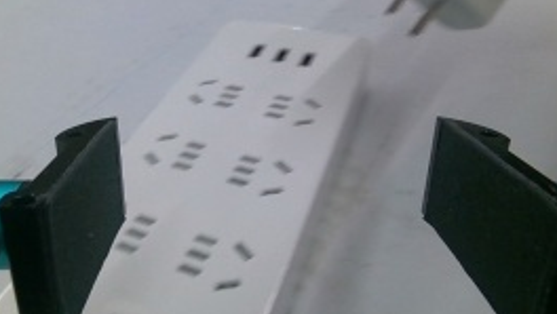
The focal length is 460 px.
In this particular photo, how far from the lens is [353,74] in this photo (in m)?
0.231

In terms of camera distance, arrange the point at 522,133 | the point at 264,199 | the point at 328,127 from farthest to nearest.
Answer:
the point at 522,133
the point at 328,127
the point at 264,199

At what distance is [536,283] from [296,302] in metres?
0.110

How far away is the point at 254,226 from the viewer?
16.6 centimetres

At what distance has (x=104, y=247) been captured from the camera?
0.091 m

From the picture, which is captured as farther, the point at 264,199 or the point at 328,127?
the point at 328,127

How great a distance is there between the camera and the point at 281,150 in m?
0.193

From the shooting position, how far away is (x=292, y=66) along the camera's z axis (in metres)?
0.237

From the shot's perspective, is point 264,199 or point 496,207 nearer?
point 496,207

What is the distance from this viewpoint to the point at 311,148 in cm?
19.4

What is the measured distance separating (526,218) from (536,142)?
0.180 meters

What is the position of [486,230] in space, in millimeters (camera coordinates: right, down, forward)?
(39, 14, 92)

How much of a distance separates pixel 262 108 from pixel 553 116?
0.510ft

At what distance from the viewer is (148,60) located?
11.68 inches

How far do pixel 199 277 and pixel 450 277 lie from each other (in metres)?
0.099

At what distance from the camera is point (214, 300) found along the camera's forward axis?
0.146 m

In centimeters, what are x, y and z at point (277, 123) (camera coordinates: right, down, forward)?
(-0.1, -1.5, 20.5)

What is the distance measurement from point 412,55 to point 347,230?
144mm

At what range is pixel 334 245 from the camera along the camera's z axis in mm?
195

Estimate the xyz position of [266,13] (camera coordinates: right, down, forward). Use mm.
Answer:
(-9, -106, 335)

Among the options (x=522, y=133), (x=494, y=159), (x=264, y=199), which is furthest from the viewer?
(x=522, y=133)

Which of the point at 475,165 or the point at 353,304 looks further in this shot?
the point at 353,304

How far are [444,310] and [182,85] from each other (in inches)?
5.95
